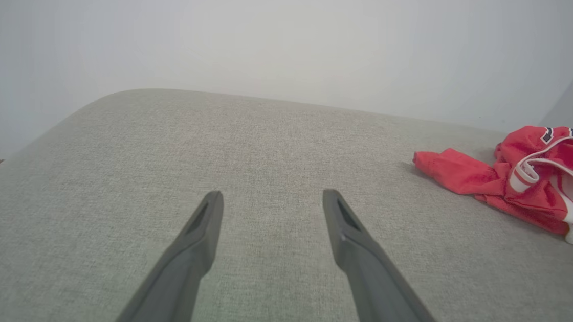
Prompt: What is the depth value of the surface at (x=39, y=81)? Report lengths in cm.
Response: 58.7 centimetres.

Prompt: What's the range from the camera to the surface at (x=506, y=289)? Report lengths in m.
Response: 0.180 metres.

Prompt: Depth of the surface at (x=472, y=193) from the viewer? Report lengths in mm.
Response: 260 millimetres.

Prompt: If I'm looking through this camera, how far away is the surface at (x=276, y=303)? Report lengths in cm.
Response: 15.6 centimetres.

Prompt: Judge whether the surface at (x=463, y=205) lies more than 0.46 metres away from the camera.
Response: No.

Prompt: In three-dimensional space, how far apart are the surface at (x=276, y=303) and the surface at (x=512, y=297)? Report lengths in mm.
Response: 174 millimetres.

